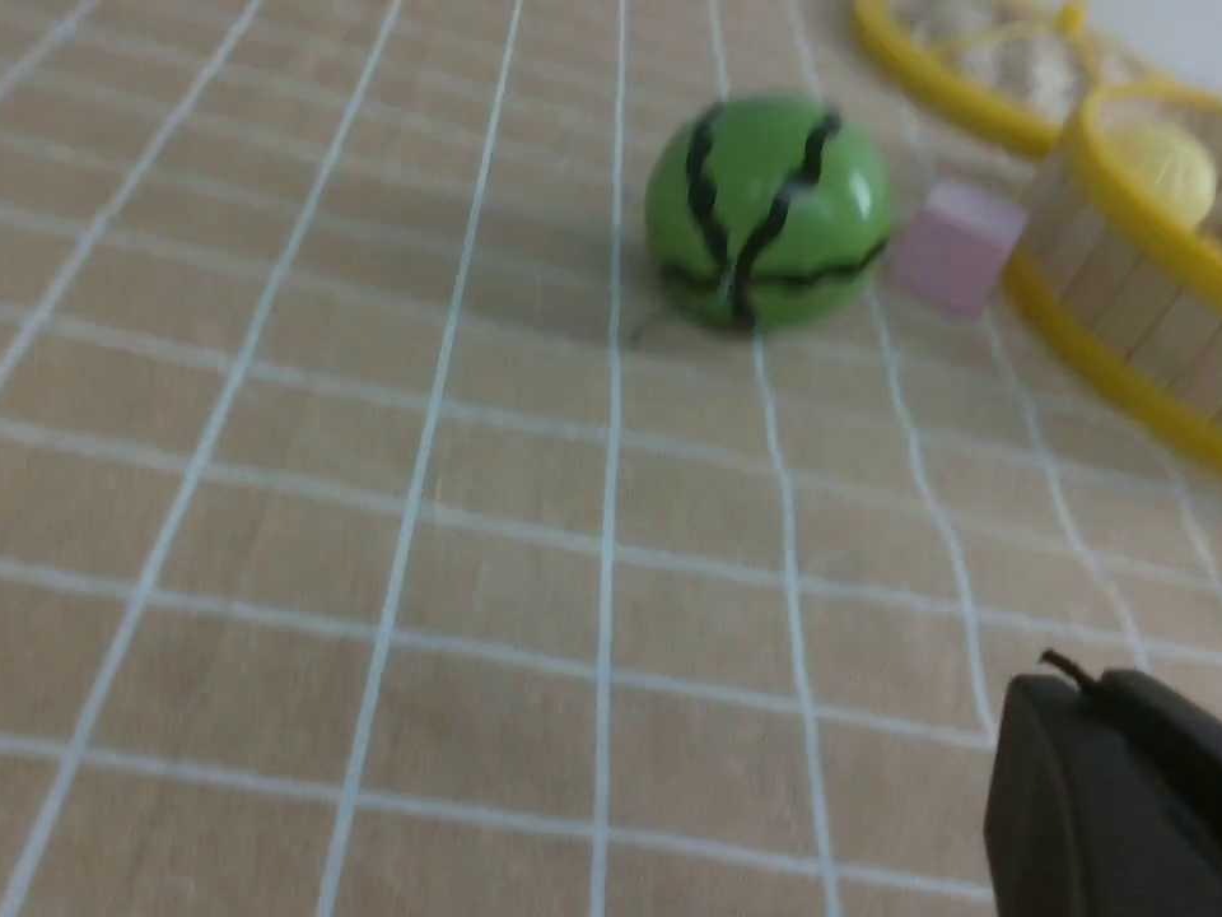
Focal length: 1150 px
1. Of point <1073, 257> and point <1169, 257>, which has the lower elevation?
It's point <1073, 257>.
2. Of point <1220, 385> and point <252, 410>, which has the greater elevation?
It's point <1220, 385>.
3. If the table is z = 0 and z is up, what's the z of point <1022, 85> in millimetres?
It's 18 millimetres up.
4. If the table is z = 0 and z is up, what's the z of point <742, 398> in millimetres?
It's 0 millimetres up.
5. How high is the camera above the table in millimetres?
It's 192 millimetres up.
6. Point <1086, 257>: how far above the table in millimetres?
It's 33 millimetres up.
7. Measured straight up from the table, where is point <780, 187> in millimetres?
Its height is 54 millimetres.
